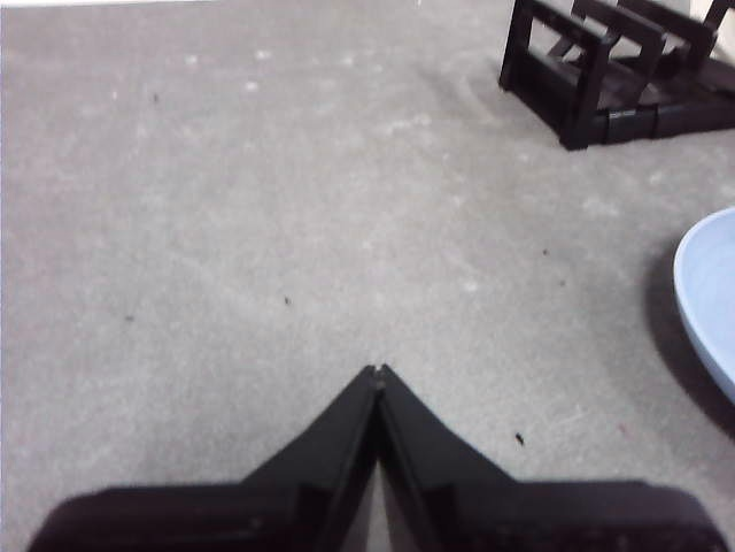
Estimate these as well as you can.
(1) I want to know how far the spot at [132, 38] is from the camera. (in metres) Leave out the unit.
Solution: 0.515
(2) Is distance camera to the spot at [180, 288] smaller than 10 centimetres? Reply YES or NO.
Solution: NO
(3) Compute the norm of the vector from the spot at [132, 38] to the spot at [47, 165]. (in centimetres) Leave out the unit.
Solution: 23.9
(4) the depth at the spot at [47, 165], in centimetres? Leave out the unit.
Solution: 34.0
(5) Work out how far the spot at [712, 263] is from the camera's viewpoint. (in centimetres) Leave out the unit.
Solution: 27.5
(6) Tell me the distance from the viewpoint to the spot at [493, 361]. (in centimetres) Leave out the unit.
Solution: 23.6
